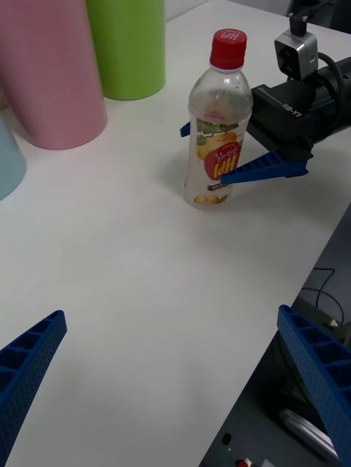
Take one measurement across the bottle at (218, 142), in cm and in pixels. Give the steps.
True span ≈ 19.9 cm
Edges: (216, 205), (224, 29)
Span in pixels = √((224 − 216)² + (205 − 29)²) = 176 px
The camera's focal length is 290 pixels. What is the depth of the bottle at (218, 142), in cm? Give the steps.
Distance = focal length × true span ÷ span in pixels = 290 × 19.9 ÷ 176 = 32.8 cm
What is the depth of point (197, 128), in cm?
30.2
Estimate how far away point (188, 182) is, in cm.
38.2
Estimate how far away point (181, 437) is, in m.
0.246
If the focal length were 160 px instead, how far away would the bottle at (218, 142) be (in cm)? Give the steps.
Distance = focal length × true span ÷ span in pixels = 160 × 19.9 ÷ 176 = 18.1 cm
